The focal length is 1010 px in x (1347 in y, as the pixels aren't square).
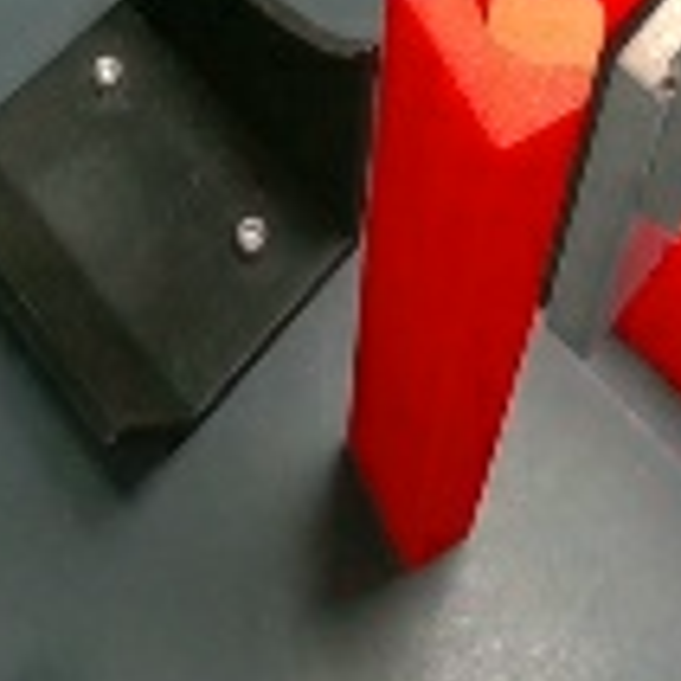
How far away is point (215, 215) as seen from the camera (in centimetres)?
33.5

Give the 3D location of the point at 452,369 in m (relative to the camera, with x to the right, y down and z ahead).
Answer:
(0.024, 0.004, 0.220)

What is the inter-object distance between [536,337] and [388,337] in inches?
3.96

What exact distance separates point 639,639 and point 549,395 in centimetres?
6.1

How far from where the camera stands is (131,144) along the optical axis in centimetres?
34.4

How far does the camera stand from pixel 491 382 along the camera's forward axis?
0.766 ft

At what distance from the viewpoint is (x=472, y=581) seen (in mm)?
299

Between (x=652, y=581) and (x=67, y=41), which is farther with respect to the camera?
(x=67, y=41)

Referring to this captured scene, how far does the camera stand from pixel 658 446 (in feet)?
1.047

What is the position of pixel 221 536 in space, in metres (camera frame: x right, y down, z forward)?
(-0.035, 0.043, 0.300)

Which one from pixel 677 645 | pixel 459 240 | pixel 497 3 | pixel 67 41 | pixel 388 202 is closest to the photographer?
pixel 459 240

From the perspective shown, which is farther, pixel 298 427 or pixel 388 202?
pixel 298 427

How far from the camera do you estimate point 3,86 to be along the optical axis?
0.360m

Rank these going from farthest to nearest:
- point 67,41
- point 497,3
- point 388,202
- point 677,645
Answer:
point 67,41
point 497,3
point 677,645
point 388,202

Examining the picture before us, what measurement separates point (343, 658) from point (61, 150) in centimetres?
16.0

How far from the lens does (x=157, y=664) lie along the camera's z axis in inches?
11.20

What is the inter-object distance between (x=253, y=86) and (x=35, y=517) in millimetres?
124

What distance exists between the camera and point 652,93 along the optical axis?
10.7 centimetres

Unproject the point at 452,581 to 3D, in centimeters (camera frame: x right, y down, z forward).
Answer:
(3.3, 5.2, 29.9)

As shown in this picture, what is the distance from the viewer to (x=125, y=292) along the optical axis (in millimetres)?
321

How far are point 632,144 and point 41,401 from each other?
0.239 metres

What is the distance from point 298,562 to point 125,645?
5.2 cm
